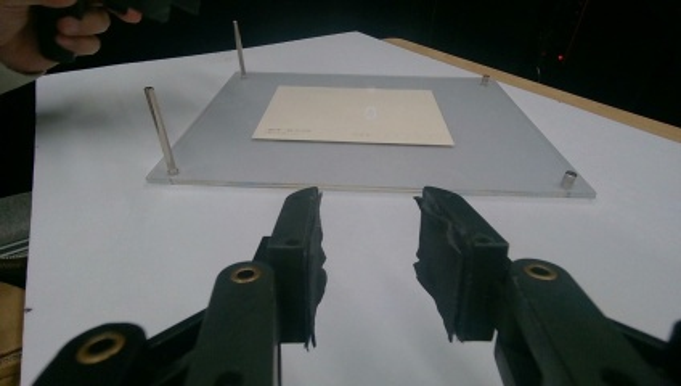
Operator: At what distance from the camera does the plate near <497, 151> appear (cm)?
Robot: about 30.8cm
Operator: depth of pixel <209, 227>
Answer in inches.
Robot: about 8.8in
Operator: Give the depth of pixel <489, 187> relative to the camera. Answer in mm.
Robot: about 266mm
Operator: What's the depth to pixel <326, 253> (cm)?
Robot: about 20.8cm
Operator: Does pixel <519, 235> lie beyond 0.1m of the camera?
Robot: yep
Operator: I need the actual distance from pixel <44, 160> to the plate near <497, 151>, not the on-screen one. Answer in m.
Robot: about 0.383m
